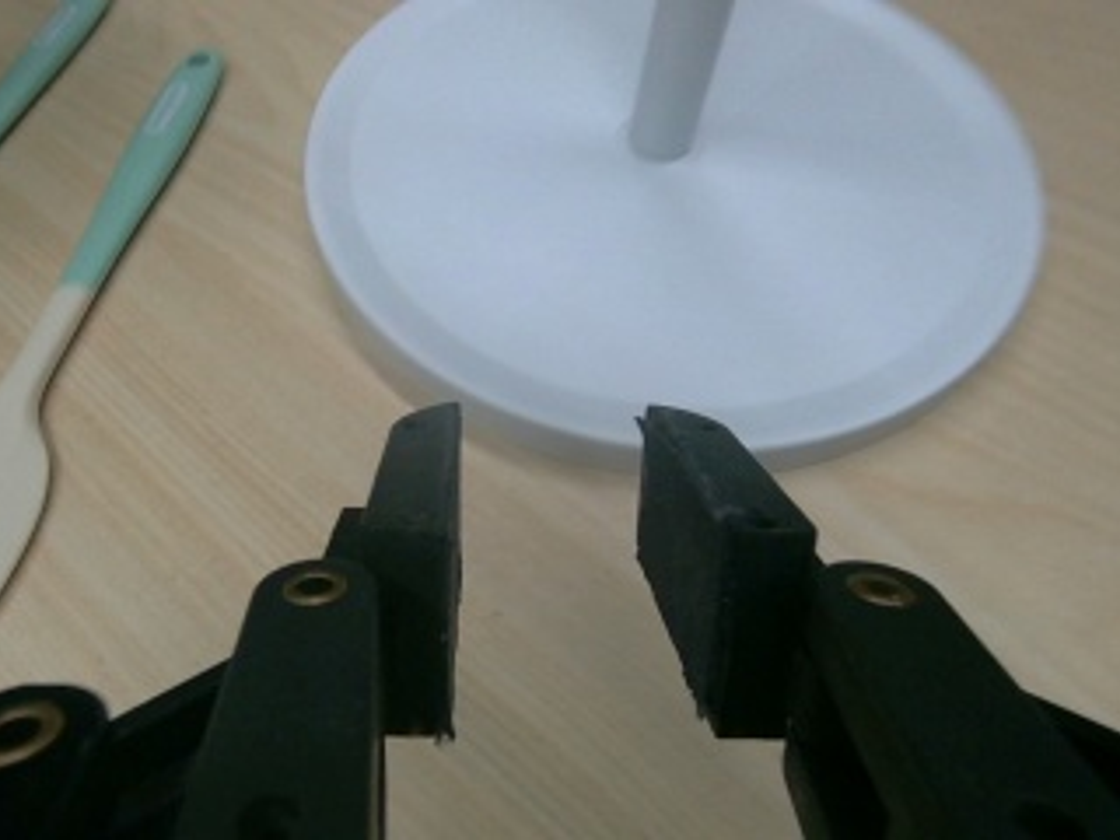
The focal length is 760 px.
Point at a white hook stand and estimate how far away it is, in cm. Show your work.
Position in the image: (715, 229)
Edge pixels: (316, 234), (1041, 234)
Size in the image = 1041 - 316 = 725 px
Real size ≈ 19.3 cm
Distance from the camera = focal length * real size / size in the image = 760 * 19.3 / 725 = 20.2 cm
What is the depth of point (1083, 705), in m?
0.154
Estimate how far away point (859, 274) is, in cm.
19.7
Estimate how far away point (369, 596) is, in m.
0.068
